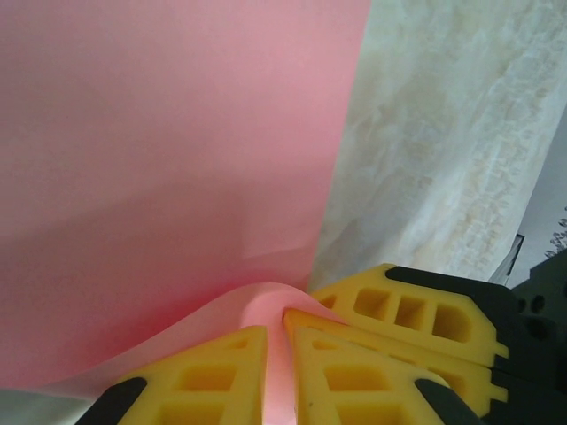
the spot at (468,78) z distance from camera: 17.2 cm
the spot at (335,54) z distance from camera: 9.8 cm
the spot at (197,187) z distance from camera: 8.1 cm
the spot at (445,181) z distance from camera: 20.1 cm
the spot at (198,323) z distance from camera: 7.7 cm
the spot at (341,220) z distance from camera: 13.3 cm
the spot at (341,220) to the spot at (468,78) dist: 10.7 cm
